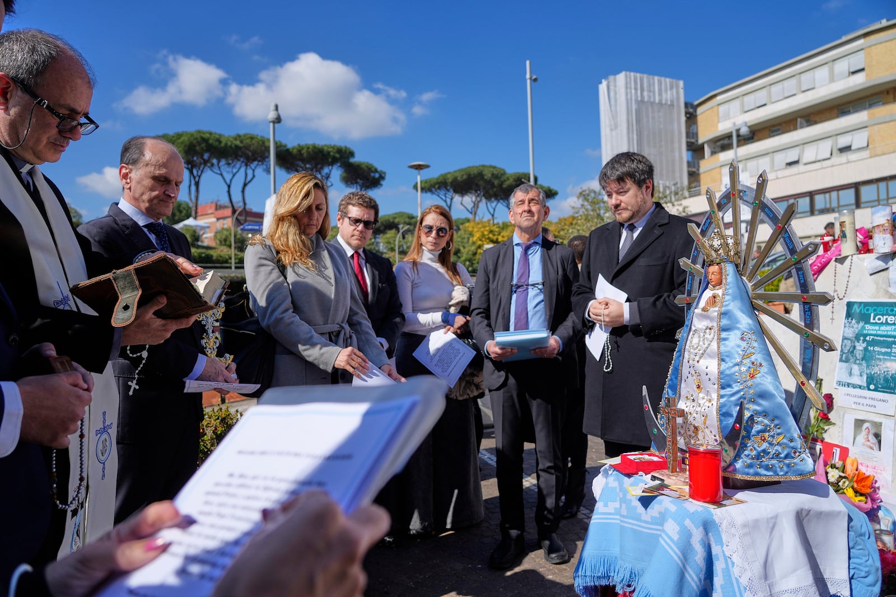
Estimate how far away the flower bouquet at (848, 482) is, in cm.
274.0
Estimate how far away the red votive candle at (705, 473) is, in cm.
200.0
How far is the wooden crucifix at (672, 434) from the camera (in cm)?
223.8
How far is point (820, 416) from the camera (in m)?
3.662
